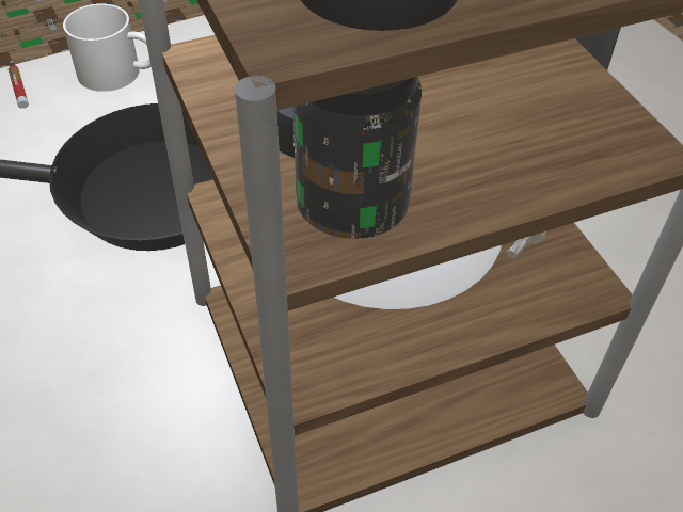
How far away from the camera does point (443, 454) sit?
773 millimetres

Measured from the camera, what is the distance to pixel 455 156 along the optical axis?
1.904ft

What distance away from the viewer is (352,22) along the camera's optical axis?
0.41 meters

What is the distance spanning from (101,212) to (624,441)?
0.64 m

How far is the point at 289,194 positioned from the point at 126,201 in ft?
1.66

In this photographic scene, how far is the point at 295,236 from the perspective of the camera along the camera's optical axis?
1.731 feet

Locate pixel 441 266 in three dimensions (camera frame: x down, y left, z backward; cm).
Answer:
(0.9, -8.6, -71.0)

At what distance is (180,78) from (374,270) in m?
0.24

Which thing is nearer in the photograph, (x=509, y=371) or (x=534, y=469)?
(x=534, y=469)

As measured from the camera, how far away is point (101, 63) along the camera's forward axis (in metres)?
1.11

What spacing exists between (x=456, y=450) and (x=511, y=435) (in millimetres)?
60

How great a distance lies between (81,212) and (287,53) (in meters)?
0.66

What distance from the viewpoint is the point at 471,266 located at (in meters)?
0.70

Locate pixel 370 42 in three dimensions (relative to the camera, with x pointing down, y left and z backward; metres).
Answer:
(-0.104, -0.014, -0.400)

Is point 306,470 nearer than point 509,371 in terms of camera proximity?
Yes

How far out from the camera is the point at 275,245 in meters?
0.45

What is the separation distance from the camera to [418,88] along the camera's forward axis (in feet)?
1.55

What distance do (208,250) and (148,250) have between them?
0.788ft

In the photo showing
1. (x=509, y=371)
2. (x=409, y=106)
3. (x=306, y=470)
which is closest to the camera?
(x=409, y=106)

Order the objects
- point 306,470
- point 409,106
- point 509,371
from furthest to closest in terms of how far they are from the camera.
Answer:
point 509,371 > point 306,470 > point 409,106

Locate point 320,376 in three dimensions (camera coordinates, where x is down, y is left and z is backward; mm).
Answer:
(94, 16, -643)

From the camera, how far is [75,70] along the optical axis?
3.864 ft
